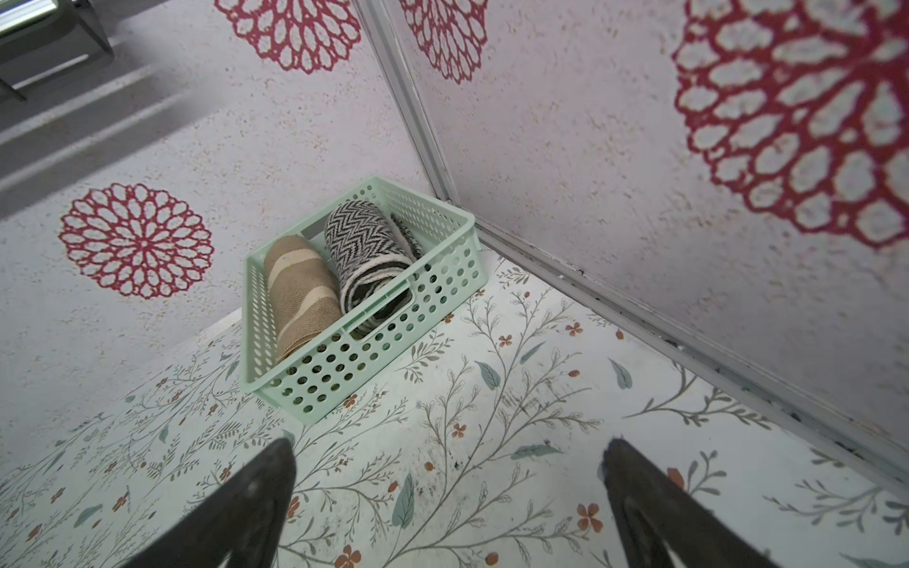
Say whether the black-and-white zigzag scarf at <363, 245> is less than 5.6 inches from the pincer tips. Return JSON.
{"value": false}

The mint-green basket at <344, 367>: left or right of the hand? Return JSON.
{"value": "left"}

How far in front of the end effector tip, along its axis, is the mint-green basket at <344, 367> in inches? Return JSON.
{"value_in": 6.9}

